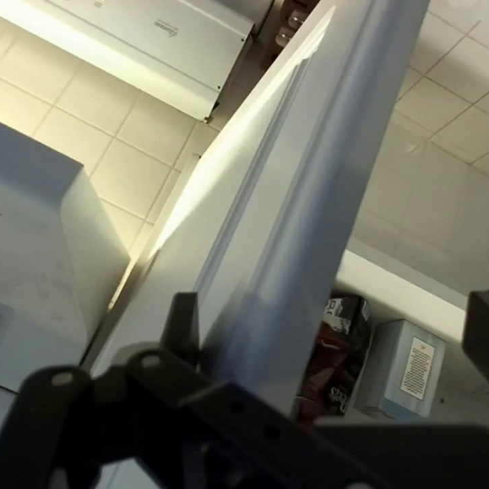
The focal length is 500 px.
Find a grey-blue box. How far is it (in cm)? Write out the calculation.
Pixel: (403, 366)
Edge pixels: (367, 360), (436, 382)
Apparent size = √((436 - 367)² + (382 - 360)²) = 72 px
Actual size ≈ 9.8 cm
Depth = focal length × actual size / apparent size = 500 × 9.8 / 72 = 68.1 cm
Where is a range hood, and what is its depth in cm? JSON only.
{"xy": [5, 197], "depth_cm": 31.6}
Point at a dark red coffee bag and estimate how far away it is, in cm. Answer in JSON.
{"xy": [339, 354], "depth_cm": 75.1}
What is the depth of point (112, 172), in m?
0.82
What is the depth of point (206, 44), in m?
0.80
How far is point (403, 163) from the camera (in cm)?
102.7
